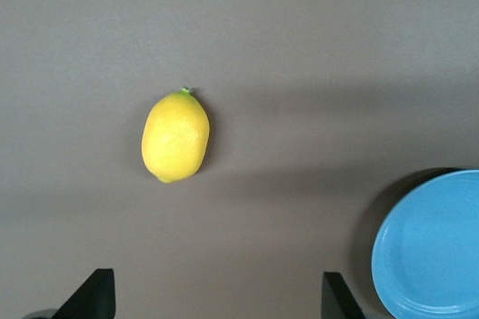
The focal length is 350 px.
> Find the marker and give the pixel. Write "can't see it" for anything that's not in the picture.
can't see it
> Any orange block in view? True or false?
False.
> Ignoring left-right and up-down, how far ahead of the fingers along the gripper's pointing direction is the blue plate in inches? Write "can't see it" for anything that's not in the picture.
9.0 in.
